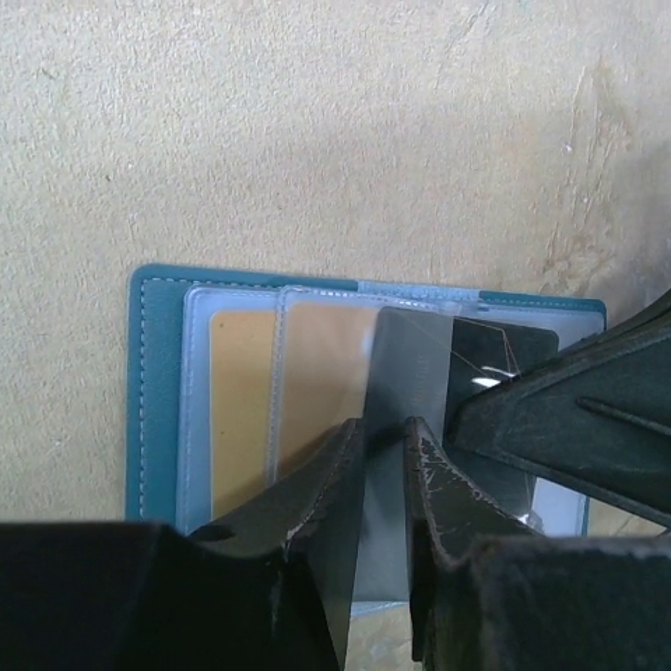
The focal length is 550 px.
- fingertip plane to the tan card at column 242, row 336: 1.4 centimeters
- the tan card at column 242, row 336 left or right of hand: left
